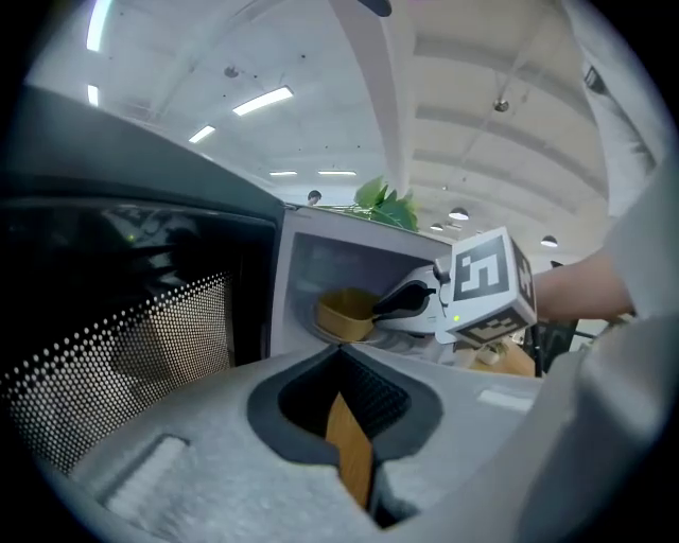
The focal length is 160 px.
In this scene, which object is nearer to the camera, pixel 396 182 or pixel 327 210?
pixel 327 210

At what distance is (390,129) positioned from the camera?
1.25m

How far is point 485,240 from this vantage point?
11.3 centimetres

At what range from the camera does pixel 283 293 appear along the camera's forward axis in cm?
19.5

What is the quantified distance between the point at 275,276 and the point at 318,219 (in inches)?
3.30

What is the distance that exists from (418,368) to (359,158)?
5.03 meters

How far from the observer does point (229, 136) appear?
120.69 inches

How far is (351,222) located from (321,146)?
4904mm

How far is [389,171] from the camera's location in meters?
2.17

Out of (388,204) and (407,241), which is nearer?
(407,241)

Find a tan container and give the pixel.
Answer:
(343, 313)

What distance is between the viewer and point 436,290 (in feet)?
0.56

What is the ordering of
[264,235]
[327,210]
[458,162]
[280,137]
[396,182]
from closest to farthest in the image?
[264,235]
[327,210]
[396,182]
[458,162]
[280,137]

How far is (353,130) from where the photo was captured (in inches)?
118.34

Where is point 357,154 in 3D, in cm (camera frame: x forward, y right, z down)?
(389.1, 50.1, -314.0)

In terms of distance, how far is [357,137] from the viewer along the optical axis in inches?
126.68

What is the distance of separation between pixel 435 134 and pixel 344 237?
398.4 cm

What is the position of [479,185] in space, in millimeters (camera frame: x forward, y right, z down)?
(3352, 3927, -2319)
